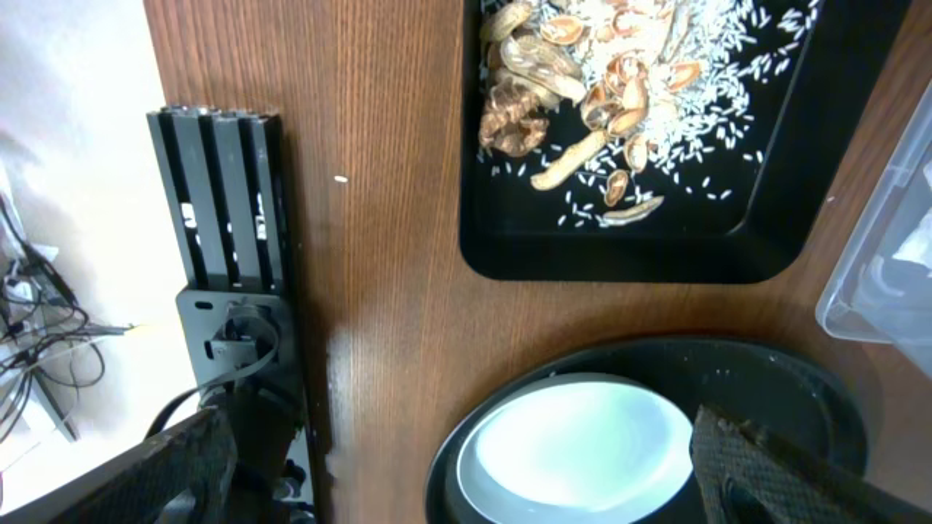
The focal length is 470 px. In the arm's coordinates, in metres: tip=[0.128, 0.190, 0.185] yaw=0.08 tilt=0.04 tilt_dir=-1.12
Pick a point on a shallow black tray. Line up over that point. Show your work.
Shallow black tray: at (725, 242)
Where the gripper would land: (460, 167)
Offset right in the image ≈ 0.163 m
Offset up in the image ≈ -0.051 m
Image right, in the arm's axes = (cos(yaw), sin(yaw)) = (cos(0.08), sin(0.08)) = (0.997, 0.080)
Image up, in the arm's axes = (-sin(yaw), cos(yaw)) = (-0.080, 0.997)
Move = offset right × image right + offset up × image up = 0.163 × (0.997, 0.080) + (-0.051) × (-0.080, 0.997) = (0.167, -0.038) m
Target = tip + move = (0.128, 0.190) + (0.167, -0.038) = (0.295, 0.152) m
Length of the move = √(0.167² + (-0.038)²) = 0.171 m
Already lined up (within 0.02 m)? 0.171 ≥ 0.02, so no
